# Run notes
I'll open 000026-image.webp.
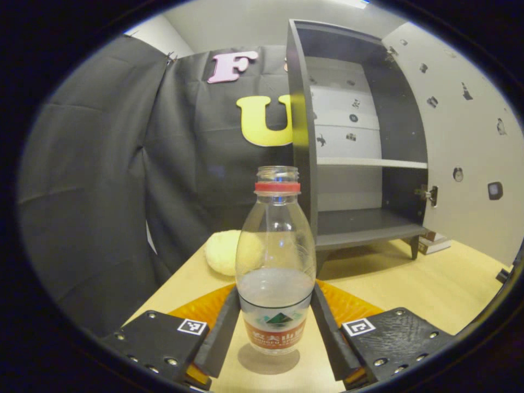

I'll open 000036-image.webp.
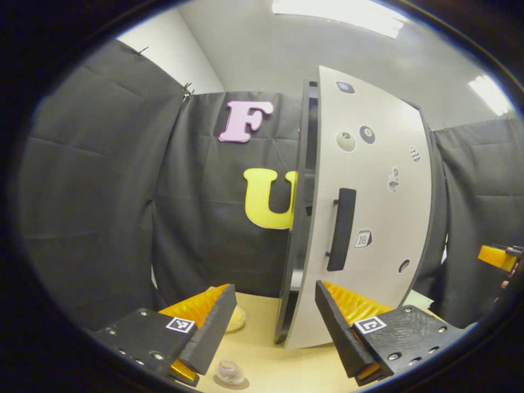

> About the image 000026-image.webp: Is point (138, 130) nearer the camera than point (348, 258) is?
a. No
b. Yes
a.
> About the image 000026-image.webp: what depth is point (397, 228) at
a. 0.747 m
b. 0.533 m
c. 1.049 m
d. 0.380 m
d.
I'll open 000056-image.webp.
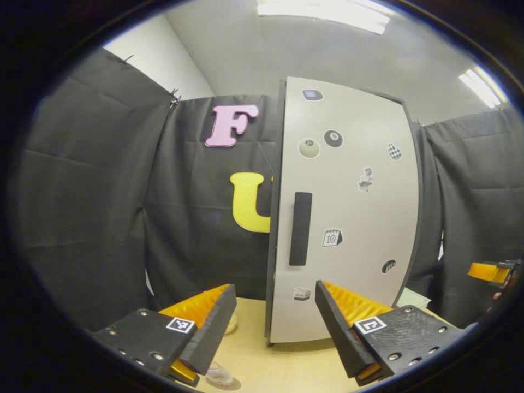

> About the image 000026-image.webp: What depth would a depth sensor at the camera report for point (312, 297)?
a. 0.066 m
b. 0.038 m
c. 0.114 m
c.
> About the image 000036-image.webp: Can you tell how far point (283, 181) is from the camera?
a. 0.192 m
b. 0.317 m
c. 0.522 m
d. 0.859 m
d.
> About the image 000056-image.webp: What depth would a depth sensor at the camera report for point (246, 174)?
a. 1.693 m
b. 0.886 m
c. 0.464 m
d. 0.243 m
b.
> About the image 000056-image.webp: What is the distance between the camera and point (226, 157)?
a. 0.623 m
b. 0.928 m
b.
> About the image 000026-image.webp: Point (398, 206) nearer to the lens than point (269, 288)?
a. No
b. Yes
a.
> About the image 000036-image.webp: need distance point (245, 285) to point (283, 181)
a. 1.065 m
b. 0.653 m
b.
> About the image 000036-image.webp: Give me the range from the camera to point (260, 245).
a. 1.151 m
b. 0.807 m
b.
